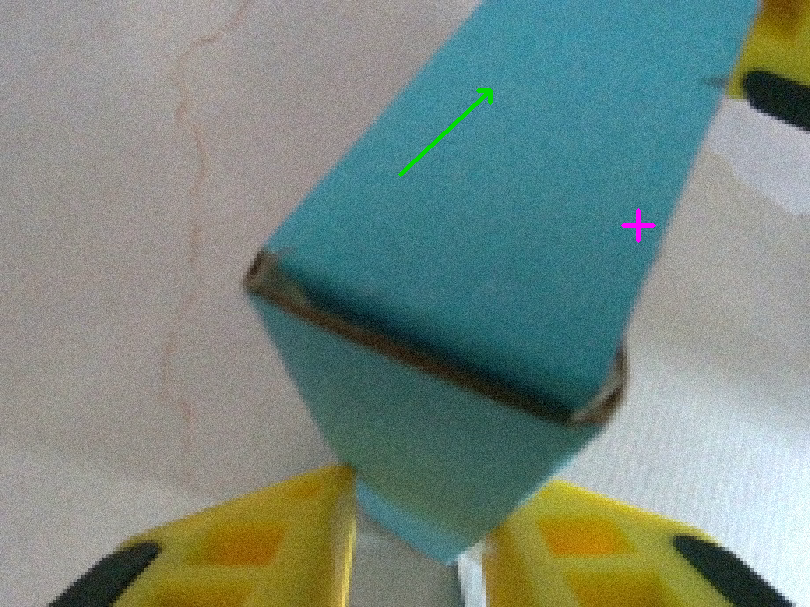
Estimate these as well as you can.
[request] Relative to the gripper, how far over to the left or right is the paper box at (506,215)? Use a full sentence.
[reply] To be in line with the paper box at (506,215), the fingertips should slide 0.007 metres to the right.
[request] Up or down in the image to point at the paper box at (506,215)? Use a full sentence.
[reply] To be aimed dead at the paper box at (506,215), I should move in my camera view up.
